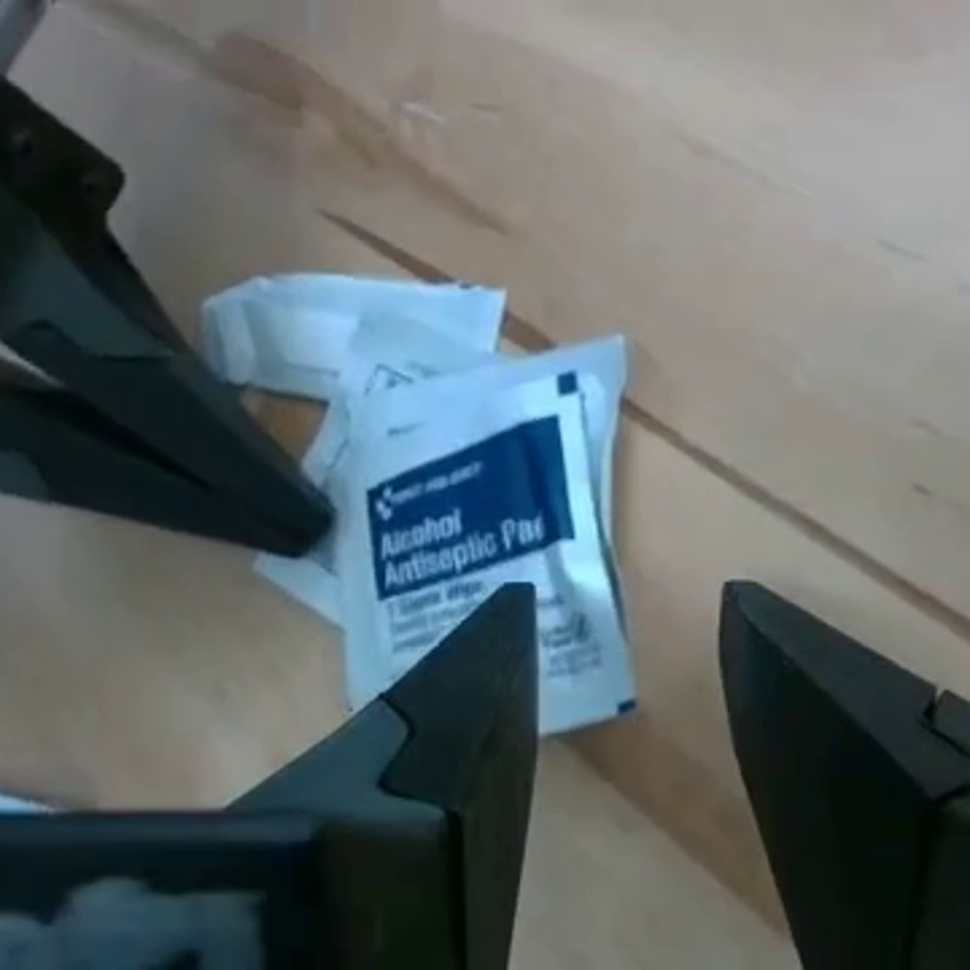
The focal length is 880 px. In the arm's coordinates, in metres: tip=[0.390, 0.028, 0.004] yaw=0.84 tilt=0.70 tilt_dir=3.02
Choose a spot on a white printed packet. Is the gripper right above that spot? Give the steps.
White printed packet: pixel (470, 507)
Going straight down, the gripper lands at: (684, 635)
Gap right in the image: about -0.032 m
Gap up in the image: about 0.019 m
Image right, in the arm's axes = (cos(yaw), sin(yaw)) = (cos(0.84), sin(0.84)) = (0.667, 0.745)
Image up, in the arm's axes = (-sin(yaw), cos(yaw)) = (-0.745, 0.667)
Move = gap right * image right + gap up * image up = -0.032 * (0.667, 0.745) + 0.019 * (-0.745, 0.667) = (-0.035, -0.011) m
New position = tip + move = (0.390, 0.028) + (-0.035, -0.011) = (0.355, 0.017) m
Length of the move = sqrt((-0.035)^2 + (-0.011)^2) = 0.037 m
Lined up (within 0.02 m)? 0.037 >= 0.02, so no
